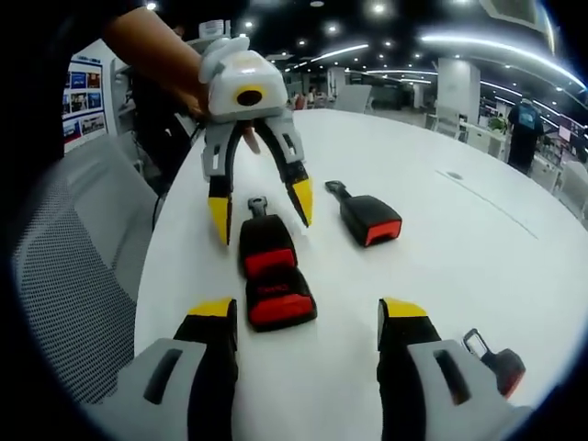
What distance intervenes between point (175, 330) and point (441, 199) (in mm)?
425

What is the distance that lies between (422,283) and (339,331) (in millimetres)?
97

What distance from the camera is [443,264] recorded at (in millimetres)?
174

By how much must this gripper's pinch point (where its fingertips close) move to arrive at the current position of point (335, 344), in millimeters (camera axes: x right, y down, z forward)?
(23, 36, 1)

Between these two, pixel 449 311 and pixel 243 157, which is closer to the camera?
pixel 449 311

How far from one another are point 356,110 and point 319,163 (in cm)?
132.4

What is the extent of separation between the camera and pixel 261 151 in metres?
0.565

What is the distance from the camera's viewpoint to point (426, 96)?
3.677 meters

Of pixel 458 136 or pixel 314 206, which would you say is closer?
pixel 314 206

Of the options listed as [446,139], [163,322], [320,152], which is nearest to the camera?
[163,322]

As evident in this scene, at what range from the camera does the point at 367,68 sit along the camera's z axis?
4.564 meters

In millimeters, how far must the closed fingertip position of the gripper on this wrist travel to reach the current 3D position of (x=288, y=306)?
15

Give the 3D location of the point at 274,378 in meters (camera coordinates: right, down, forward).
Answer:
(-0.019, 0.116, 0.105)

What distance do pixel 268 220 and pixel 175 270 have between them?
0.133 meters

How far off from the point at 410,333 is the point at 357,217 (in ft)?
0.524

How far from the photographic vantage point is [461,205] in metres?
0.265

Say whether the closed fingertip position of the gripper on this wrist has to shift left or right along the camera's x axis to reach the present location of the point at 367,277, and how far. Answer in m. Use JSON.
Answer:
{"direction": "right", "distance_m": 0.062}

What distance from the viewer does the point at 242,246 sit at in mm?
185

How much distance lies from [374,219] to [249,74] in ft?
0.617

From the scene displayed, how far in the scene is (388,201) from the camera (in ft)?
0.940

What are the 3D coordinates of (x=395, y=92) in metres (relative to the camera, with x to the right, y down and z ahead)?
(2.817, -3.730, 4.374)

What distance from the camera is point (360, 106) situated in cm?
139.3

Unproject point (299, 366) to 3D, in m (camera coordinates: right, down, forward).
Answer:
(0.000, 0.109, 0.113)

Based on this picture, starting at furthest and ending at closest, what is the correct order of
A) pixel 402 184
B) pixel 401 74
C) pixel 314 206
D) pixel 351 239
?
pixel 401 74 → pixel 402 184 → pixel 314 206 → pixel 351 239

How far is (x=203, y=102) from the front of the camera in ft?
0.587

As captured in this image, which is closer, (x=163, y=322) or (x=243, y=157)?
(x=163, y=322)

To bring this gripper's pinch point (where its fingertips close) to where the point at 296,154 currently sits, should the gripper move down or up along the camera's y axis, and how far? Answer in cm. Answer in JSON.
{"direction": "up", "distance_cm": 12.6}
